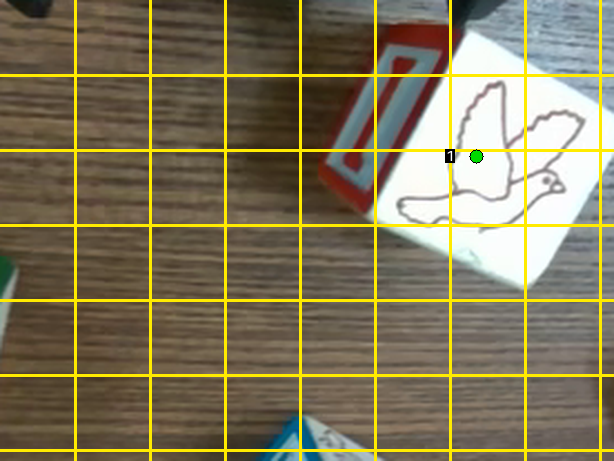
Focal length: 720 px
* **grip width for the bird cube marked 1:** 1.6 inches
